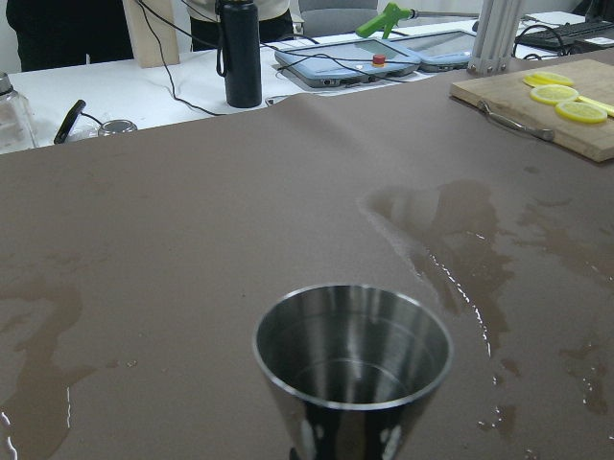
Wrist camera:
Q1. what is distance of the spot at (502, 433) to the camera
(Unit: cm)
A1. 23.9 cm

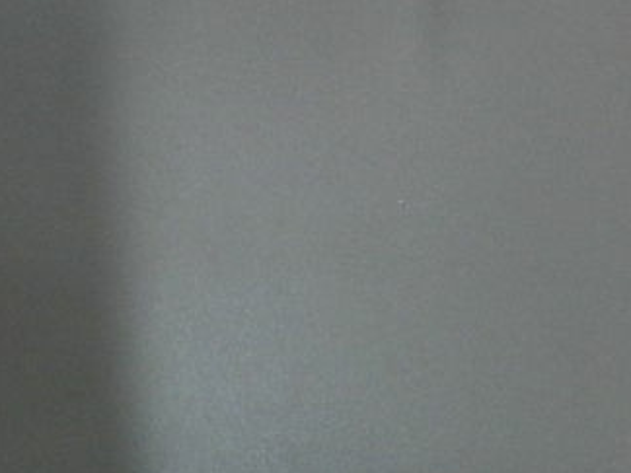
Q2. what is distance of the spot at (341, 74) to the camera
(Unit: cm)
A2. 32.9 cm

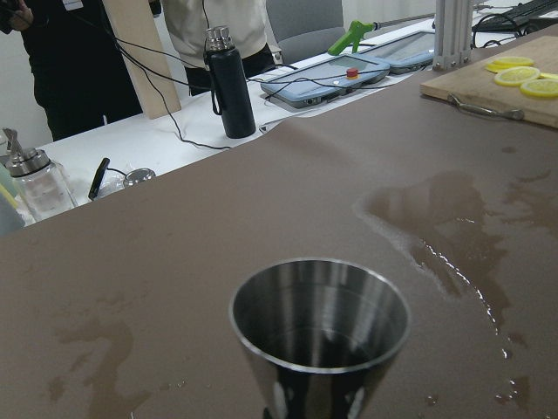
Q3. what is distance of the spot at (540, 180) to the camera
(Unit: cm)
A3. 41.2 cm

